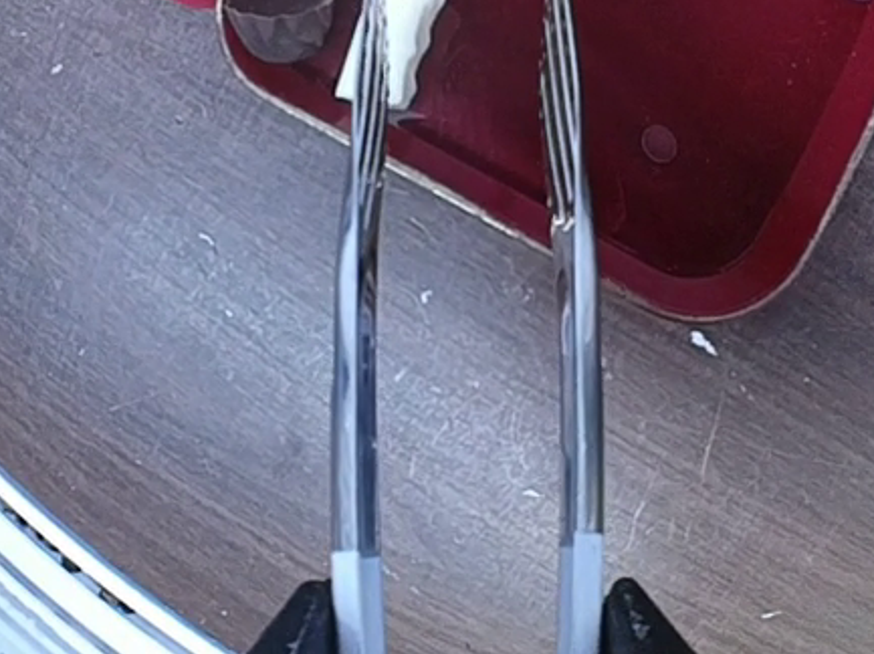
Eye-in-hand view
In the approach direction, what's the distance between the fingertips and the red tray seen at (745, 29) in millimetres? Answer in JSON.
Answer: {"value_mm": 112}
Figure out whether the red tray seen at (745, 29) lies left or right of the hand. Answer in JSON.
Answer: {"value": "right"}
